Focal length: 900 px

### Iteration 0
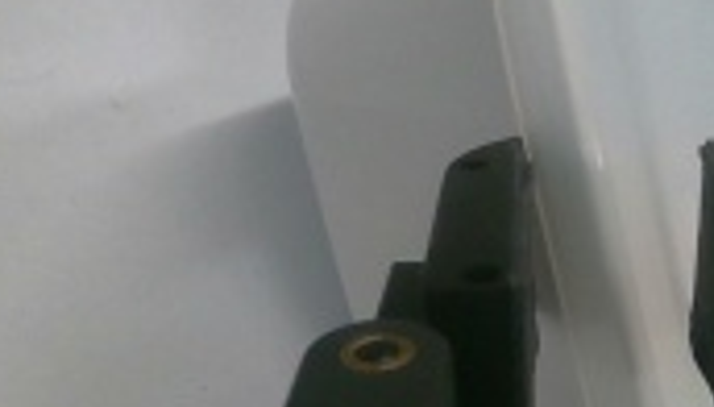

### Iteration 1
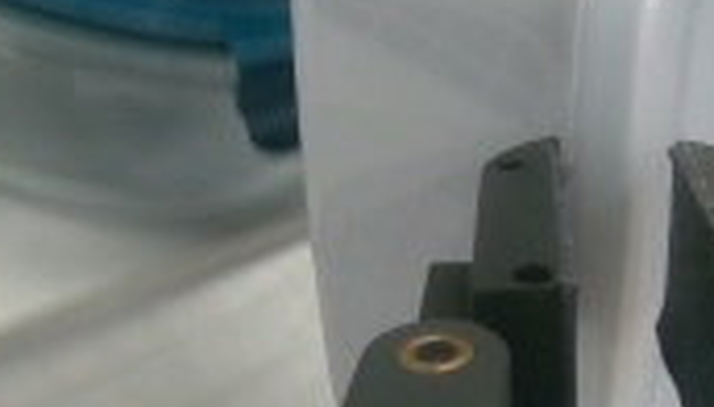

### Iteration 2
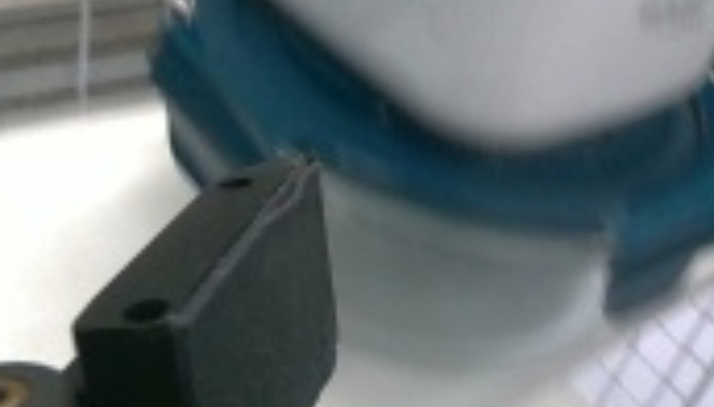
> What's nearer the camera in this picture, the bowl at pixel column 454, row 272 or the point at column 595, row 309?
The bowl at pixel column 454, row 272.
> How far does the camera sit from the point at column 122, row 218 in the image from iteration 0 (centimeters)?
Approximately 15 centimetres.
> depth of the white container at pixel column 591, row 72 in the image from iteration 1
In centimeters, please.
Approximately 12 centimetres.
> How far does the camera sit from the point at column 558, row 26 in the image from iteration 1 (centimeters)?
Approximately 12 centimetres.
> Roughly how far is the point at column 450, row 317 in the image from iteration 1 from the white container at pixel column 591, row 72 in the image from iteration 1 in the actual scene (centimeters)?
Approximately 5 centimetres.
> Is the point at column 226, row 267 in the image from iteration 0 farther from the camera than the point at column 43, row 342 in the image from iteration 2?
No.
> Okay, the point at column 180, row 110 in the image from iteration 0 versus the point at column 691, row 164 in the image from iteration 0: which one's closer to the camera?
The point at column 691, row 164 in the image from iteration 0.
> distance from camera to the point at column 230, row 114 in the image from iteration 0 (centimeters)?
Approximately 17 centimetres.
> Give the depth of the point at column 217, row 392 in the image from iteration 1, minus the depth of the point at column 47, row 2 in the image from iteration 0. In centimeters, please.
28 centimetres.
